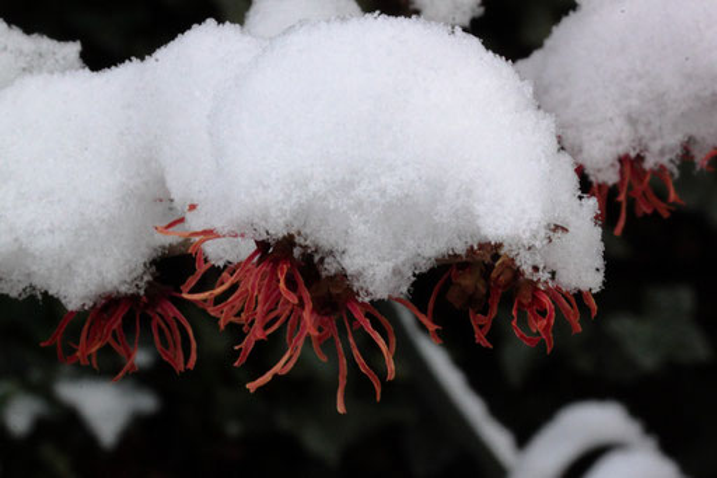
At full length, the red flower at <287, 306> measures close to 4.0 cm.
